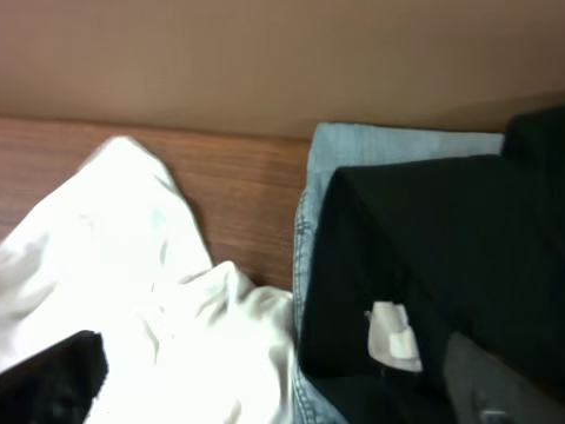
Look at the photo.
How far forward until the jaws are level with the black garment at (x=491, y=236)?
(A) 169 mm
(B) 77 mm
(B) 77 mm

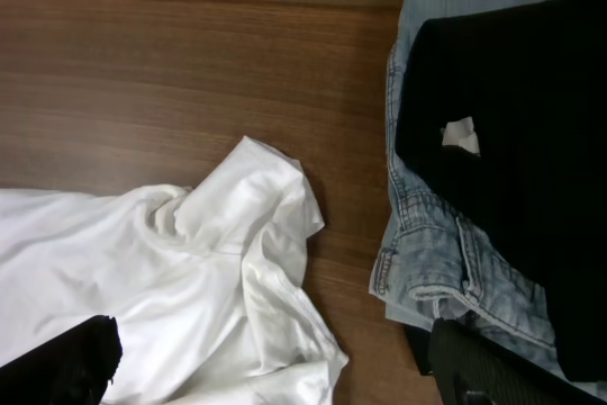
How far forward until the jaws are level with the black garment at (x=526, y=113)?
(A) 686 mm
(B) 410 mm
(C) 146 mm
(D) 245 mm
(C) 146 mm

